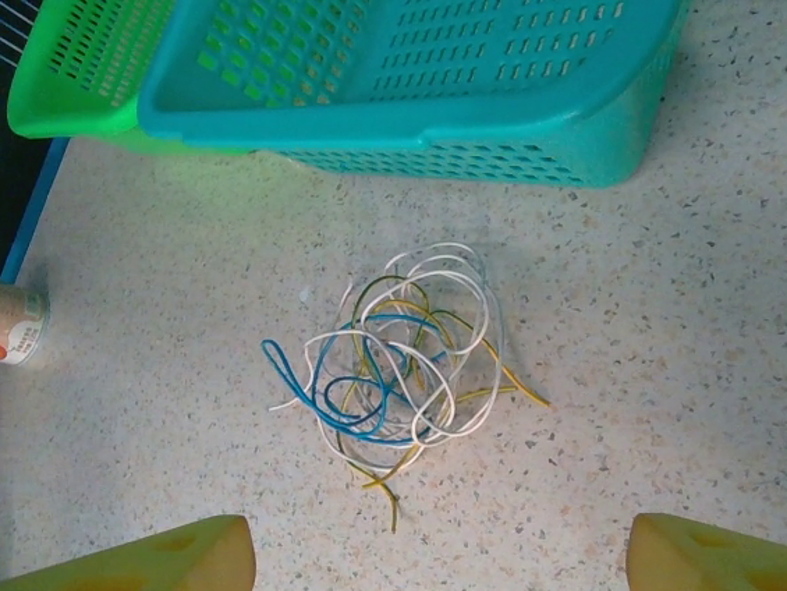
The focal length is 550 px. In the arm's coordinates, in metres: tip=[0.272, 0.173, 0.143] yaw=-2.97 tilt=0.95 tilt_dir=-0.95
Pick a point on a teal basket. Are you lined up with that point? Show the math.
Teal basket: at (530, 91)
Going straight down, the gripper lands at: (627, 541)
Offset right in the image ≈ 0.015 m (measured parallel to the ground, though from here the point appears left of the landing spot)
Offset up in the image ≈ 0.112 m
Image right, in the arm's axes = (cos(yaw), sin(yaw)) = (cos(-2.97), sin(-2.97)) = (-0.985, -0.171)
Image up, in the arm's axes = (-sin(yaw), cos(yaw)) = (0.171, -0.985)
Move = offset right · image right + offset up · image up = 0.015 · (-0.985, -0.171) + 0.112 · (0.171, -0.985) = (0.004, -0.113) m
Goal = tip + move = (0.272, 0.173) + (0.004, -0.113) = (0.276, 0.060) m
Distance to move = √(0.004² + (-0.113)²) = 0.113 m
Lined up (within 0.02 m)? 0.113 ≥ 0.02, so no
